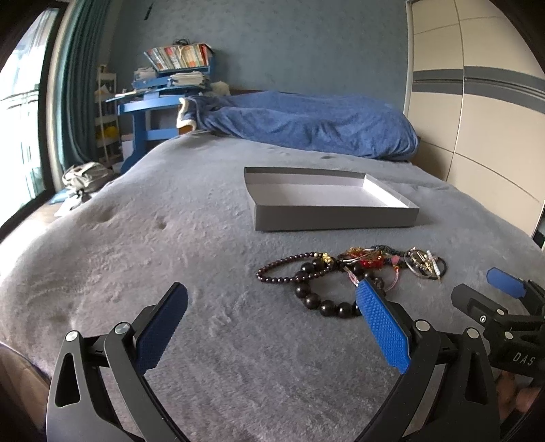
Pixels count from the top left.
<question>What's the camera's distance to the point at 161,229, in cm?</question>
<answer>About 25.4 cm.</answer>
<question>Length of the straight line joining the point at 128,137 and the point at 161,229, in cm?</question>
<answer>Just about 195.9 cm.</answer>
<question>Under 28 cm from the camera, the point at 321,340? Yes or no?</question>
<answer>Yes.</answer>
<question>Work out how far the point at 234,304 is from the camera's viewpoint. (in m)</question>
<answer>Estimated at 0.164 m.</answer>
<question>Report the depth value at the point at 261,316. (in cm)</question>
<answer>15.6 cm from the camera.</answer>
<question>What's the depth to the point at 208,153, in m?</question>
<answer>That's 0.673 m.</answer>
